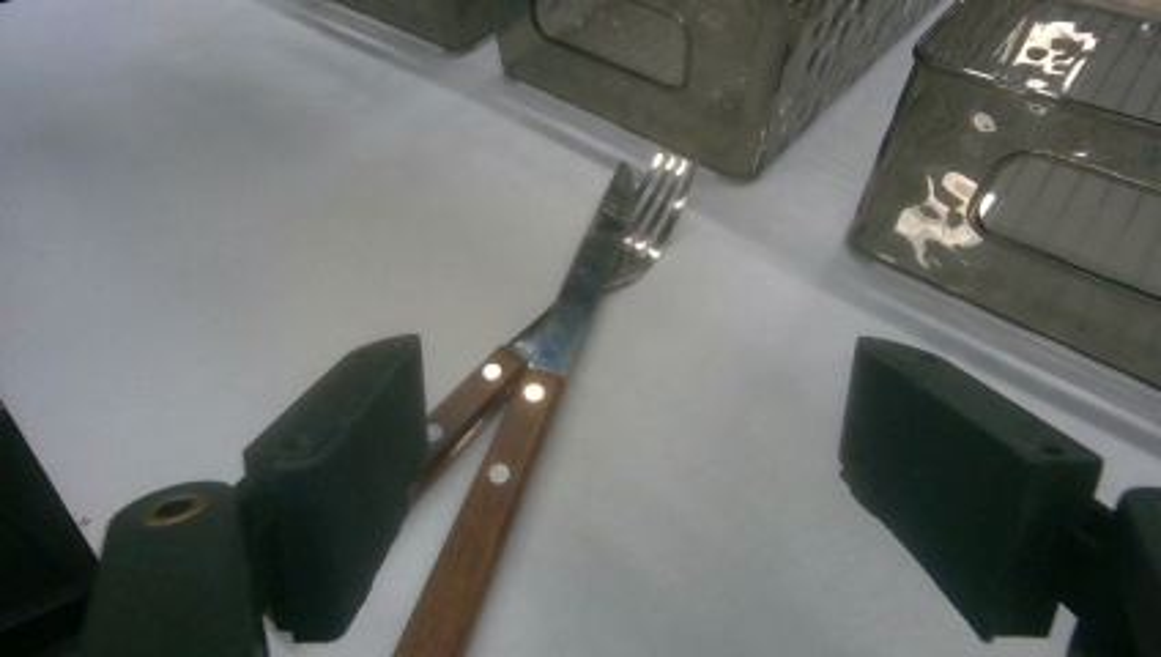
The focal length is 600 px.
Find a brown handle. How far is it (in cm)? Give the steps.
Location: (450, 609)
Opposite edges: (460, 508), (508, 530)
Span in pixels = √((508 - 460)² + (530 - 508)²) = 53 px
Actual span ≈ 1.4 cm
Depth = focal length × actual span / span in pixels = 600 × 1.4 / 53 = 15.8 cm
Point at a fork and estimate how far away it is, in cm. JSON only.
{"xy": [458, 417], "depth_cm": 17.9}
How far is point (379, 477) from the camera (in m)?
0.079
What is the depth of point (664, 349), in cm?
20.4
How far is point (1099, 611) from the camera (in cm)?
6.2
